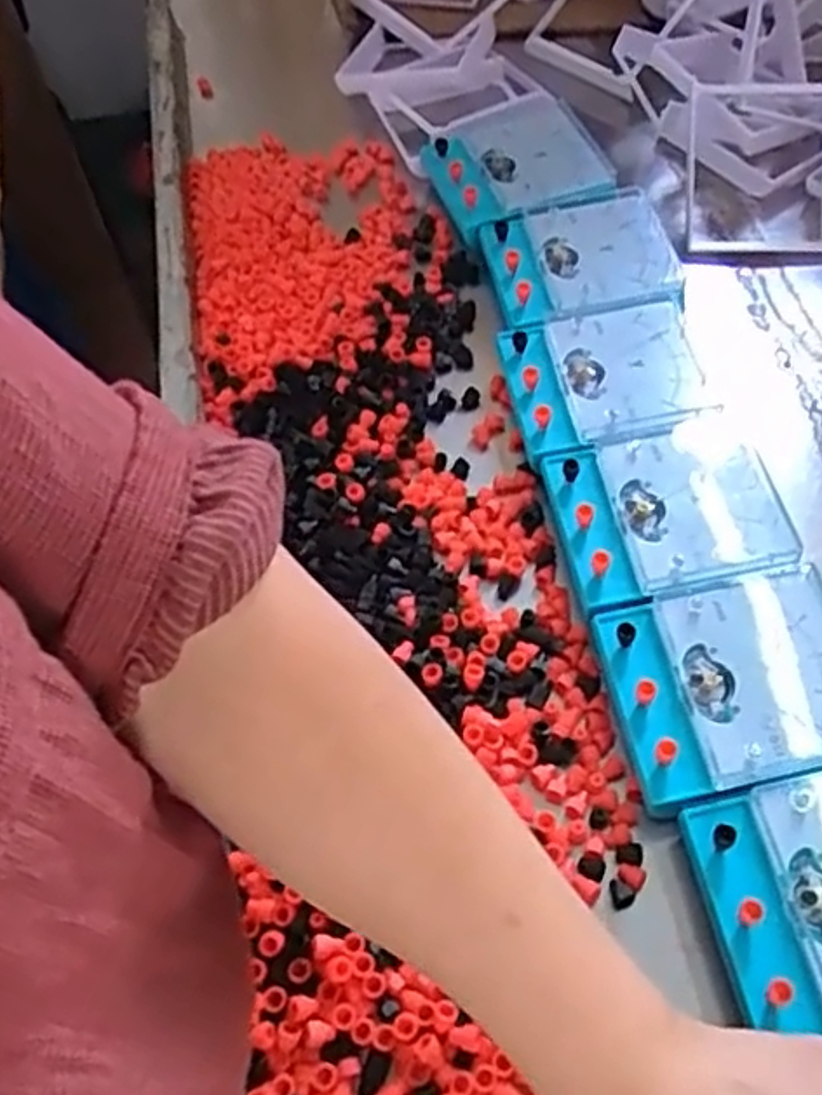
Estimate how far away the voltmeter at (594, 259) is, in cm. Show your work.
Opposite edges: (490, 283), (670, 240)
Real size ≈ 12.4 cm
Size in the image = √((670 − 490)² + (283 − 240)²) = 185 px
Focal length ≈ 980 px
Depth = focal length × real size / size in the image = 980 × 12.4 / 185 = 65.7 cm
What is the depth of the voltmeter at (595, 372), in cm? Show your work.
Opposite edges: (509, 399), (693, 347)
Real size ≈ 11.5 cm
Size in the image = √((693 − 509)² + (399 − 347)²) = 191 px
Depth = focal length × real size / size in the image = 980 × 11.5 / 191 = 59.0 cm
